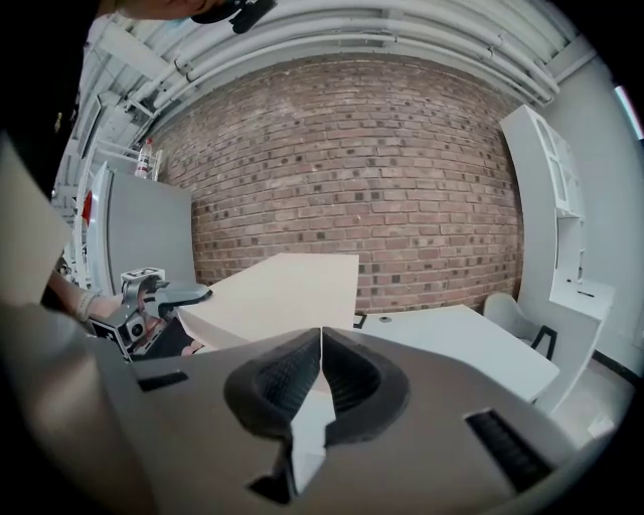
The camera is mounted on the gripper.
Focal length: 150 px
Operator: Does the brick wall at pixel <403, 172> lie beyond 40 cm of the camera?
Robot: Yep
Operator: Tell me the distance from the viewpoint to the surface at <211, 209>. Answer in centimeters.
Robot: 82.4 cm
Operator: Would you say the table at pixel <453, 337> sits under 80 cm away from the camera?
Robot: Yep
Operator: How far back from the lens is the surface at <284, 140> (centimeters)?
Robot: 72.4 cm
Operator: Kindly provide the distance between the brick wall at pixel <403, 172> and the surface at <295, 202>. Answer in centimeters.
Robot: 57.6 cm
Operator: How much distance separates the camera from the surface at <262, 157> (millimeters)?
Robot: 749 mm
